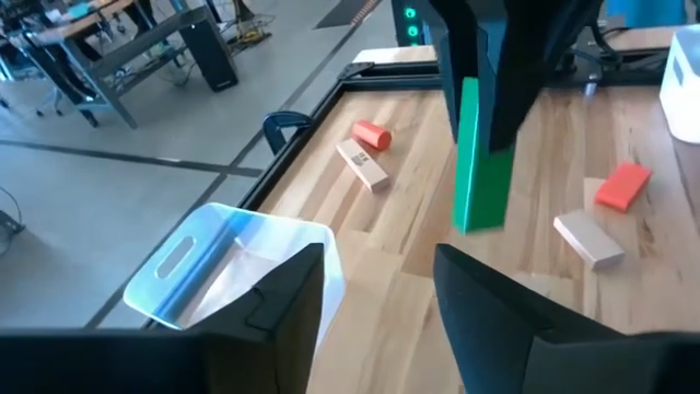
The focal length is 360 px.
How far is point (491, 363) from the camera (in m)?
0.07
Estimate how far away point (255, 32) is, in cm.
430.1
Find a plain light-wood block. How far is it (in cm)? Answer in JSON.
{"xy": [592, 242], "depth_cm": 34.1}
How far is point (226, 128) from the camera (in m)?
2.83
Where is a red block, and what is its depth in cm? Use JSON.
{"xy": [626, 182], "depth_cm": 38.1}
